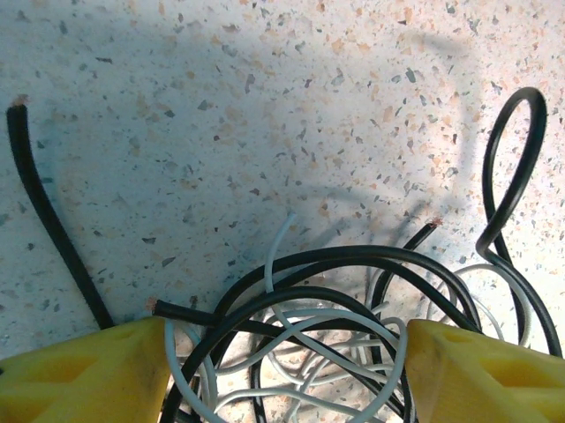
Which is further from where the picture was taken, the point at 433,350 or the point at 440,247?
the point at 440,247

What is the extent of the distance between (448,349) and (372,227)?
0.05 metres

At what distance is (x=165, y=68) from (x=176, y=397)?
8.4 centimetres

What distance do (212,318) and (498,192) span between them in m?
0.12

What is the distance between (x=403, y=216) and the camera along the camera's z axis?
0.12 m

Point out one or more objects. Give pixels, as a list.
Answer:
- thin black wire (353,256)
- thin white wire (269,266)

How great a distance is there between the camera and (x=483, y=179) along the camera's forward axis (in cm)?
12.6

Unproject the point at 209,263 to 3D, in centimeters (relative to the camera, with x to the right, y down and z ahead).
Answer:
(-2.0, 1.5, 9.6)

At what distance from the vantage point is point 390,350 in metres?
0.11

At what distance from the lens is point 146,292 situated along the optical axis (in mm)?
91

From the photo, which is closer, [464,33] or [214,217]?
[214,217]

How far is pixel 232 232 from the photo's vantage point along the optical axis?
0.10 metres

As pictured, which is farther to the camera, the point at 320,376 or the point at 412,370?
the point at 320,376

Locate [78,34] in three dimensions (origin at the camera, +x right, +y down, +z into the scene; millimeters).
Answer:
(-45, -39, 75)

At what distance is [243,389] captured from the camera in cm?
10.8

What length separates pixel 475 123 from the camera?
0.12 metres

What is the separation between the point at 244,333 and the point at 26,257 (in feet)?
0.20

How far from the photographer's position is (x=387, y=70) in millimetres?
106
